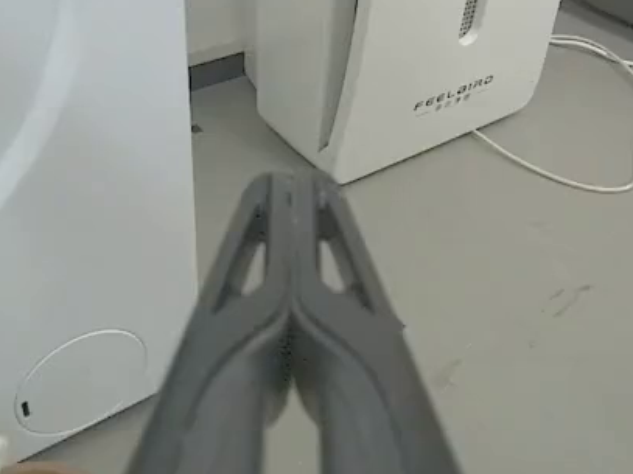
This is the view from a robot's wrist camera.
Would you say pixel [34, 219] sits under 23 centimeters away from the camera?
no
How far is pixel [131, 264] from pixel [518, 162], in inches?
roughly 25.4 inches
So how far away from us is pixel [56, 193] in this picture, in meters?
roughly 0.518 meters
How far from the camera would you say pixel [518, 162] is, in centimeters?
roughly 106.4 centimeters
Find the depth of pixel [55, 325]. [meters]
roughly 0.590 meters
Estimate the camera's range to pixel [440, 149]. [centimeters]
roughly 108.2 centimeters
